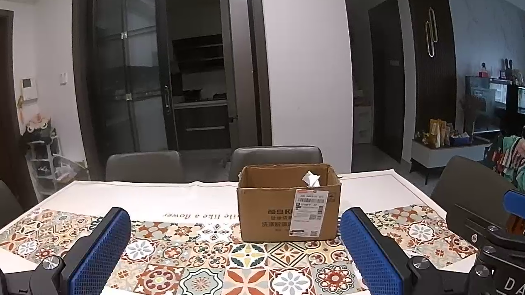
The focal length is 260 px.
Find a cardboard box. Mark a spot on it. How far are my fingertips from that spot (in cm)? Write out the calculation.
Where the fingertips would meet: at (235, 203), depth ≈ 13.1 cm
Cardboard box: at (288, 207), depth ≈ 54.4 cm
Ahead = object depth - fingertip depth = 54.4 - 13.1 = 41.3 cm
Right of the fingertips ≈ 11.9 cm
Down from the fingertips ≈ 12.3 cm
Total distance = √(ahead² + right² + down²) = √(41.3² + 11.9² + 12.3²) = 44.7 cm
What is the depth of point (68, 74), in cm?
178.1
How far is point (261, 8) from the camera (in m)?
1.549
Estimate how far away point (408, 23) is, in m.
2.147
